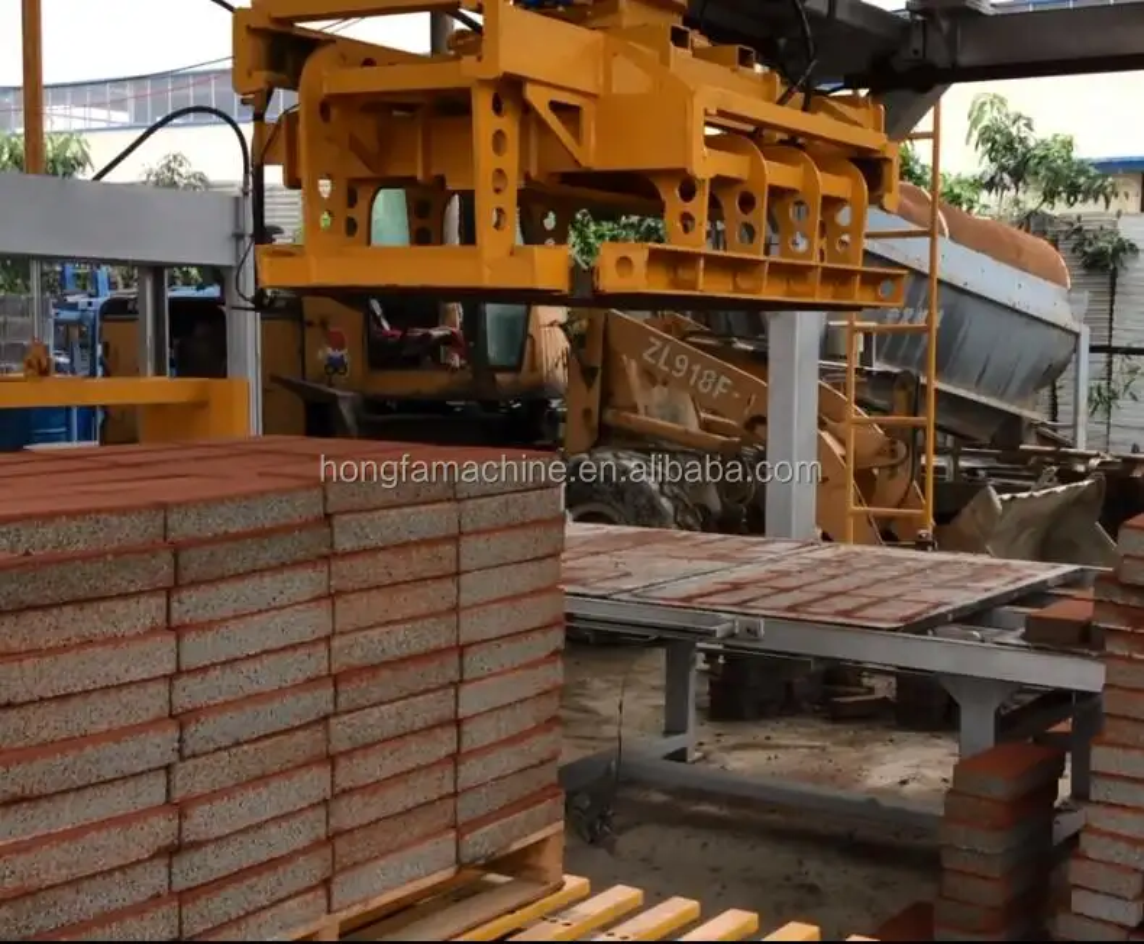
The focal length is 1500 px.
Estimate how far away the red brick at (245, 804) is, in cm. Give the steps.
Opposite edges: (181, 826), (330, 780)
Physical span ≈ 29.3 cm
Span in the image = sqrt((330 - 181)^2 + (826 - 780)^2) = 156 px
Depth = focal length * physical span / span in the image = 1500 * 29.3 / 156 = 281.7 cm
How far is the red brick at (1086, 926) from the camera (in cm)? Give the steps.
Opposite edges: (1053, 927), (1128, 929)
Physical span ≈ 20.7 cm
Span in the image = sqrt((1128 - 1053)^2 + (929 - 927)^2) = 75 px
Depth = focal length * physical span / span in the image = 1500 * 20.7 / 75 = 414.0 cm
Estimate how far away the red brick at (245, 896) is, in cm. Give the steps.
Opposite edges: (180, 927), (329, 873)
Physical span ≈ 29.9 cm
Span in the image = sqrt((329 - 180)^2 + (927 - 873)^2) = 158 px
Depth = focal length * physical span / span in the image = 1500 * 29.9 / 158 = 283.9 cm
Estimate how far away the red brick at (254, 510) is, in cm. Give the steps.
Opposite edges: (166, 526), (323, 502)
Physical span ≈ 29.8 cm
Span in the image = sqrt((323 - 166)^2 + (526 - 502)^2) = 159 px
Depth = focal length * physical span / span in the image = 1500 * 29.8 / 159 = 281.1 cm
